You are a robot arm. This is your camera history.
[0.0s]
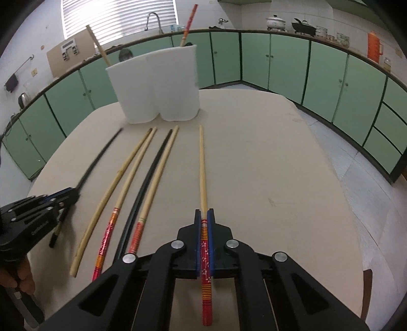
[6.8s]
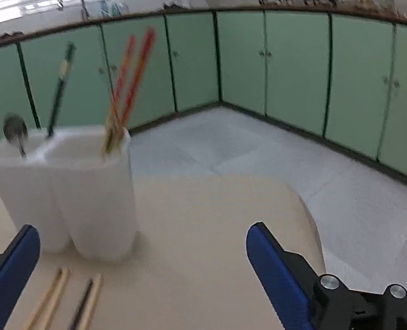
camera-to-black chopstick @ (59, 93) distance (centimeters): 24
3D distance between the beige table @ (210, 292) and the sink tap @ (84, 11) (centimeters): 203
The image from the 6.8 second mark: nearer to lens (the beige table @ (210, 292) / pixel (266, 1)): beige table @ (210, 292)
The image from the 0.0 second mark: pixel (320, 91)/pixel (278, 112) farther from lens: pixel (320, 91)
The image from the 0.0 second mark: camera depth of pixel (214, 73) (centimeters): 159
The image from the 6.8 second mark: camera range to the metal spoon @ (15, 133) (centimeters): 25
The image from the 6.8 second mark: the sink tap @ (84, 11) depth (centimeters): 162
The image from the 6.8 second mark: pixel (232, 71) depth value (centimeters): 197
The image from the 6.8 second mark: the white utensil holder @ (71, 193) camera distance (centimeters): 21
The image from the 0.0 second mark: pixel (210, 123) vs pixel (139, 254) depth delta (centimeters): 12
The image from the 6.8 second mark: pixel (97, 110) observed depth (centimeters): 156
